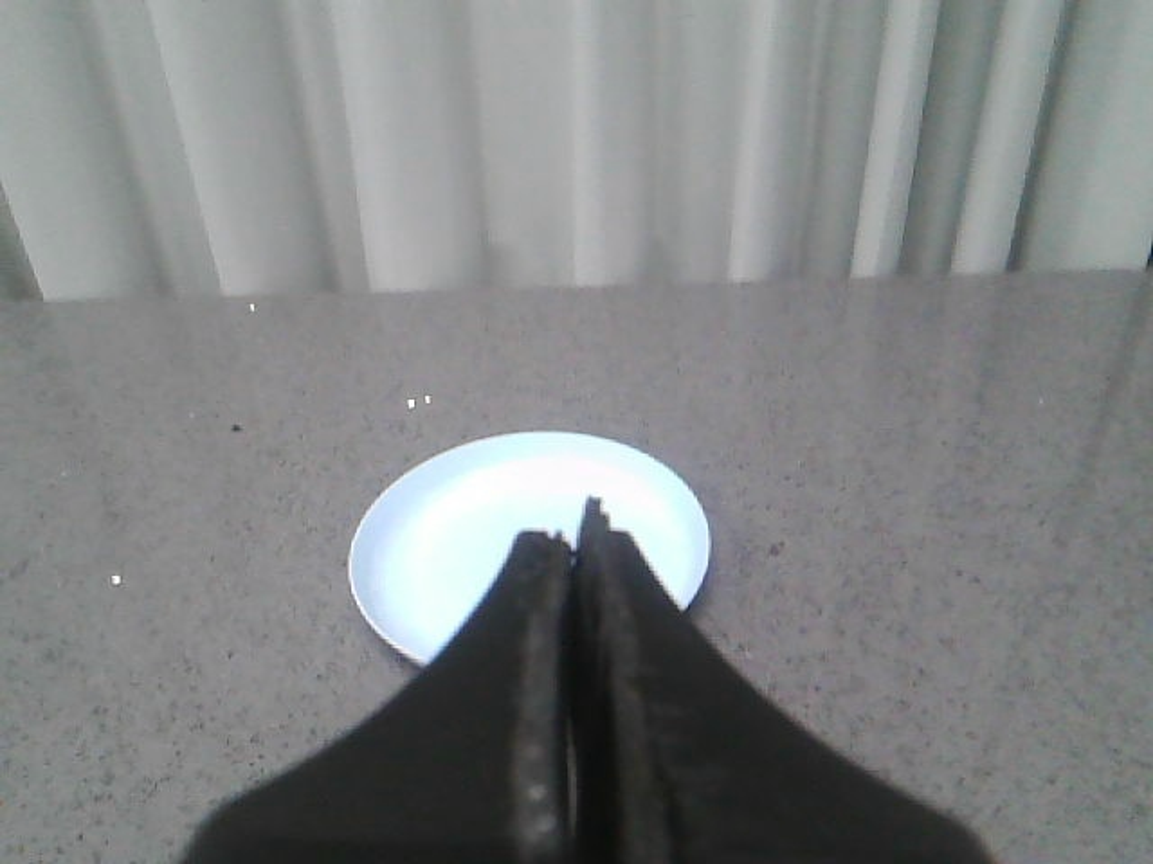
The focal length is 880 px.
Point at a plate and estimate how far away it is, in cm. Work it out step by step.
Position in the image: (435, 539)
Opposite edges: (350, 572), (695, 499)
Span in pixels = sqrt((695 - 350)^2 + (572 - 499)^2) = 353 px
Physical span ≈ 18.2 cm
Depth = focal length * physical span / span in pixels = 880 * 18.2 / 353 = 45.4 cm
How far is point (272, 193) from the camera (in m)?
0.72
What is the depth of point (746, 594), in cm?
43.9
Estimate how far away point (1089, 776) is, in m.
0.35
